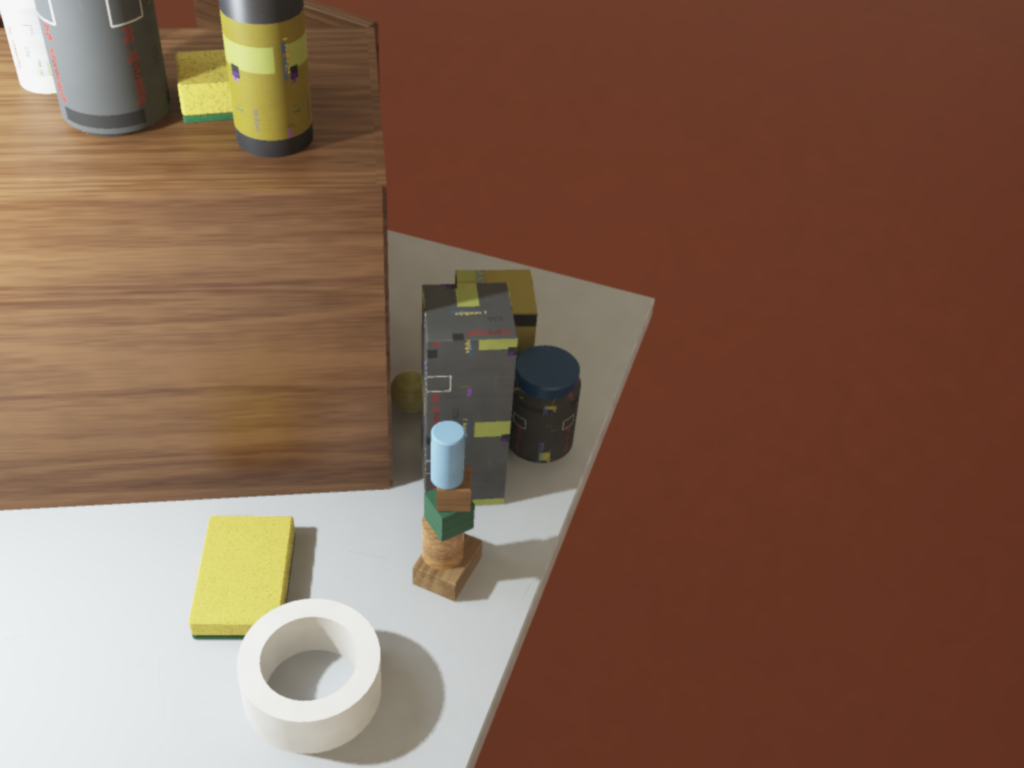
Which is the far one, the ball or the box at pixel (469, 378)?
the ball
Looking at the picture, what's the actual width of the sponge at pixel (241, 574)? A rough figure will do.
about 0.08 m
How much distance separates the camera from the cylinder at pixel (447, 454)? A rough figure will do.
about 0.87 m
